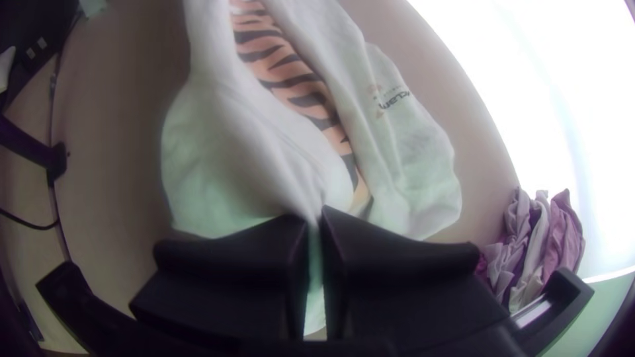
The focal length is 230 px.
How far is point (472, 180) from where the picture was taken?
1.031ft

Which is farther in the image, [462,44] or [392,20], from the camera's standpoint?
[462,44]

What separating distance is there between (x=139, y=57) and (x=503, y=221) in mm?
670

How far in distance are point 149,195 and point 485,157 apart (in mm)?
515

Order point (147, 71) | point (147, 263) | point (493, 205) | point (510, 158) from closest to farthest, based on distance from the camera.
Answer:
point (147, 263), point (147, 71), point (493, 205), point (510, 158)

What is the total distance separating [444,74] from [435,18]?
21.8cm

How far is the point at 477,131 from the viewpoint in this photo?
1.171ft

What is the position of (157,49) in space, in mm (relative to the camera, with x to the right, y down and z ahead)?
(-224, -142, 232)

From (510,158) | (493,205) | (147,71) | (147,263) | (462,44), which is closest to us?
(147,263)

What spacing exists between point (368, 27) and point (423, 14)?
0.752 ft

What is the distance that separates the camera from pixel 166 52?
0.772ft

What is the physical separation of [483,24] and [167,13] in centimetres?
69.6

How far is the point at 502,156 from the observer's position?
0.366 metres

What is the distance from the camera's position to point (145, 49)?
0.226m

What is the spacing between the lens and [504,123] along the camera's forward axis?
411 millimetres

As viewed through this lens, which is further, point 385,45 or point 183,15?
point 385,45

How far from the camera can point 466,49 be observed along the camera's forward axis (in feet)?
1.499

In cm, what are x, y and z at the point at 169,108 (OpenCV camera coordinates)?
(-17.2, -5.0, 21.7)

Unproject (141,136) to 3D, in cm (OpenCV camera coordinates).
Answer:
(-19.9, -1.7, 19.8)

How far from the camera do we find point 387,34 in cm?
36.2

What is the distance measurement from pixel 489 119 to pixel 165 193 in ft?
1.872

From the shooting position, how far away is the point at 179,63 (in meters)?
0.237

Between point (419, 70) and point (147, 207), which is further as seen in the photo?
point (419, 70)
